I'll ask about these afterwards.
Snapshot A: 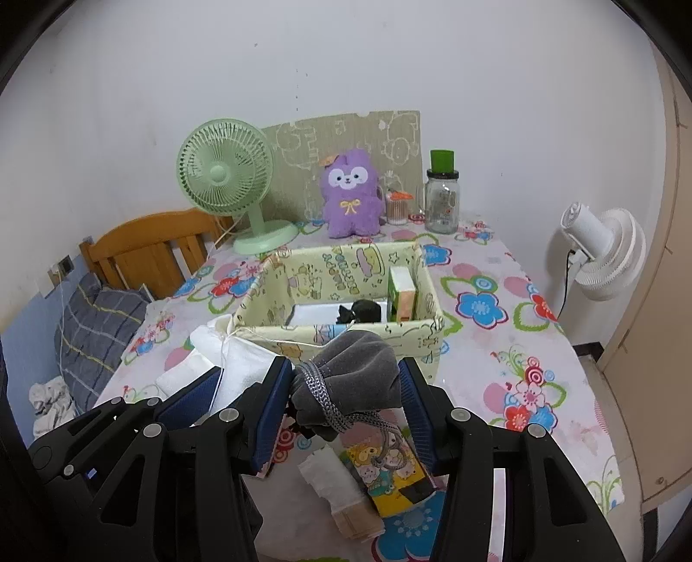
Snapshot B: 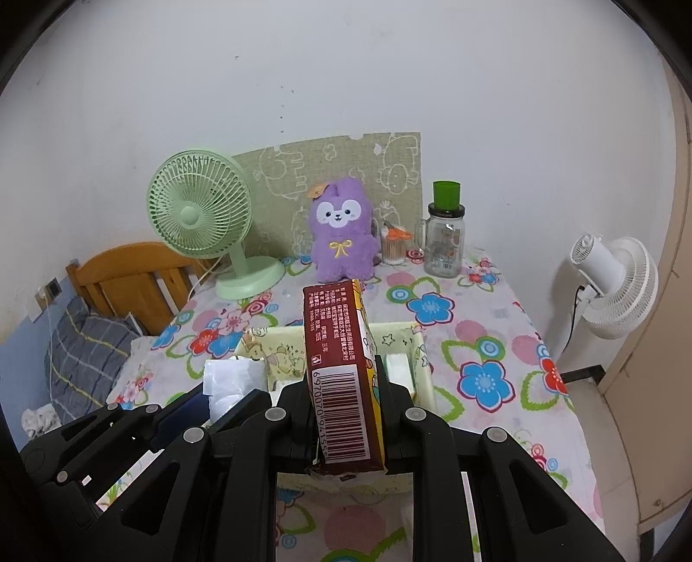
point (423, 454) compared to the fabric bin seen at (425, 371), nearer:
point (423, 454)
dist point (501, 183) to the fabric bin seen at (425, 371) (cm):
53.9
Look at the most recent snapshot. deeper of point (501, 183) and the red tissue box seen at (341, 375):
point (501, 183)
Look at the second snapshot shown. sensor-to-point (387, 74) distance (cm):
41.0
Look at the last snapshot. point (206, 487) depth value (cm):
5.2
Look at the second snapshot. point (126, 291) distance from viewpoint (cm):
77.4
